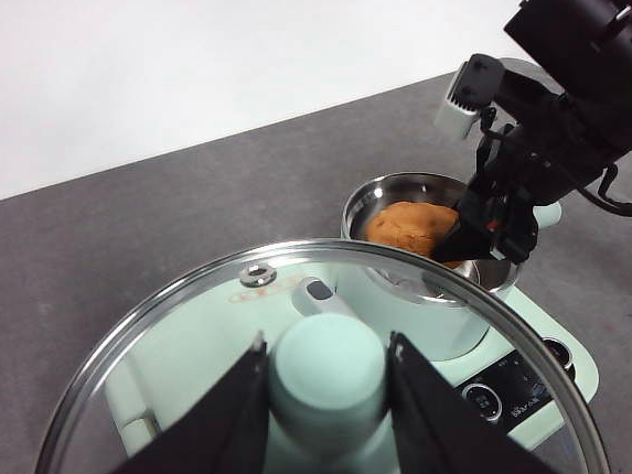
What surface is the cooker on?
A dark grey surface
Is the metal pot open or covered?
The metal pot is open.
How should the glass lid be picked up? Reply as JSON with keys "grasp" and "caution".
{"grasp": "hold it by the round knob in the centre", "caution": "keep it level and set it down gently, as glass can break"}
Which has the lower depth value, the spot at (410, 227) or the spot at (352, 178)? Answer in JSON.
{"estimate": "spot at (410, 227)"}
